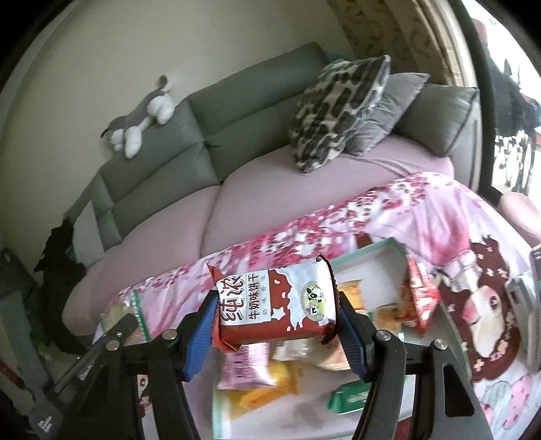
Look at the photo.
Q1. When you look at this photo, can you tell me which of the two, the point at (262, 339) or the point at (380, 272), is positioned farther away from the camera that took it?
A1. point at (380, 272)

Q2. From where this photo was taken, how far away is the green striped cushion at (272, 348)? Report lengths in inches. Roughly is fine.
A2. Not in frame

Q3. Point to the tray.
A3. (388, 245)

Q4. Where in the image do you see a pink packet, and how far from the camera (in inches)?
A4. (244, 370), 7 inches

